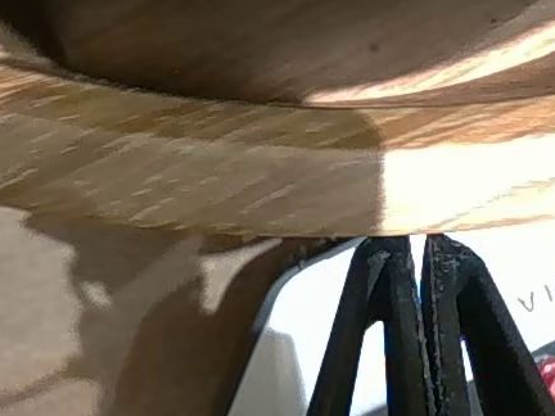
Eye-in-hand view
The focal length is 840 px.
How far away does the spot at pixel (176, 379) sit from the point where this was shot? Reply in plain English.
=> Relative to the camera, the spot at pixel (176, 379) sits at a depth of 77.7cm.
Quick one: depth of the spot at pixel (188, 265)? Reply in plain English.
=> The camera depth at the spot at pixel (188, 265) is 76.7cm.
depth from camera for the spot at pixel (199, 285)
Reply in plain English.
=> The spot at pixel (199, 285) has a depth from the camera of 77.0cm.
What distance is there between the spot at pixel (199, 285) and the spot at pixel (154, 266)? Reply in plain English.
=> The 3D distance between the spot at pixel (199, 285) and the spot at pixel (154, 266) comes to 4.3cm.
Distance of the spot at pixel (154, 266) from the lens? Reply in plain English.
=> The z-distance from the camera to the spot at pixel (154, 266) is 76.6cm.
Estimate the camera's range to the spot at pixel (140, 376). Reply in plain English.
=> The z-distance from the camera to the spot at pixel (140, 376) is 77.4cm.
